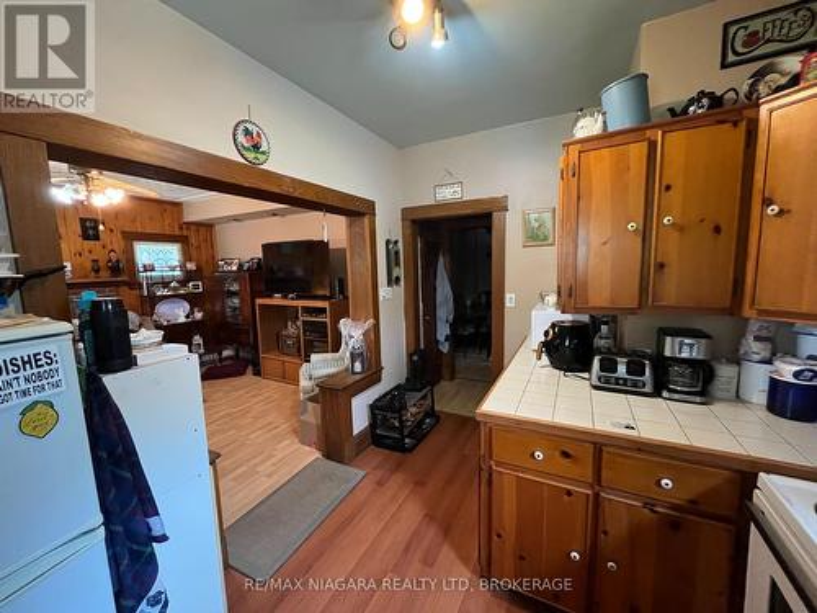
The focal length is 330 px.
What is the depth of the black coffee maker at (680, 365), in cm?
141.1
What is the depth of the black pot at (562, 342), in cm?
176.3
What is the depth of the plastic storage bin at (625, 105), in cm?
142.2
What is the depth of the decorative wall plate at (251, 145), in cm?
172.6
